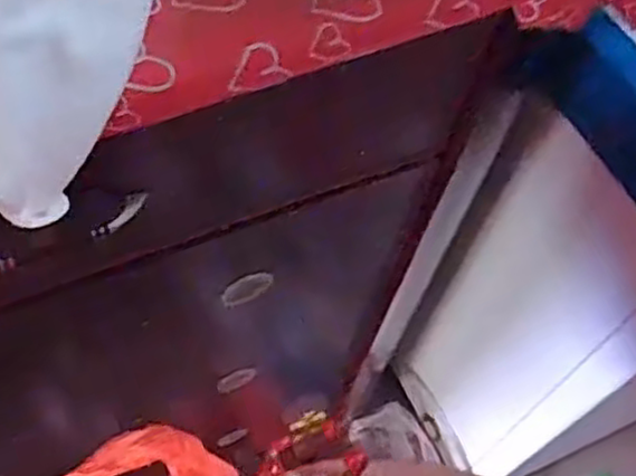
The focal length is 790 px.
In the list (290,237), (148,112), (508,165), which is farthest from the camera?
(290,237)

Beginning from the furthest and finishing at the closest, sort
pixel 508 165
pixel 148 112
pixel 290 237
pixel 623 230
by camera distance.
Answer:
pixel 290 237 → pixel 508 165 → pixel 623 230 → pixel 148 112

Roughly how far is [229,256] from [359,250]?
0.697 feet

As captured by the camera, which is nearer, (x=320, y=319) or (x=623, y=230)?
(x=623, y=230)

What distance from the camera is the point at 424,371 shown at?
1.217m

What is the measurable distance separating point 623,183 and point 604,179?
0.023 meters

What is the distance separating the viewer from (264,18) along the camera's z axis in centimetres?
37.1

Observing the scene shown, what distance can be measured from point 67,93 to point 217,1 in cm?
8.9

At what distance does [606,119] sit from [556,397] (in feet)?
1.310

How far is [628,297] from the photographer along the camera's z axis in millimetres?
747

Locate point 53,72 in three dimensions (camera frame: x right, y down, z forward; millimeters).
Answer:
(-110, -69, 321)

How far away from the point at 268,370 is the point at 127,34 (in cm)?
100.3

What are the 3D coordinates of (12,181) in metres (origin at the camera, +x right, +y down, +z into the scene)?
(-0.122, -0.023, 0.310)

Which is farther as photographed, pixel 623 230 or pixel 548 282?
pixel 548 282

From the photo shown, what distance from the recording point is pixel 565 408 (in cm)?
96.7

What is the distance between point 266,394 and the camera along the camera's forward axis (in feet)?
4.246

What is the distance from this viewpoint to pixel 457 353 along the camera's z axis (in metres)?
1.059

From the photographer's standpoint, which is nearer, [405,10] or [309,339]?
[405,10]

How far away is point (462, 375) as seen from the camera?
3.552 feet

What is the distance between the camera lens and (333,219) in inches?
48.18

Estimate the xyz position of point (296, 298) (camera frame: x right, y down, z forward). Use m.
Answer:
(-0.035, 0.098, 1.279)

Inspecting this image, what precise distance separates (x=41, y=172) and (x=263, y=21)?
125 millimetres

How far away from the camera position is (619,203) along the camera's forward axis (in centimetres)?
70.9
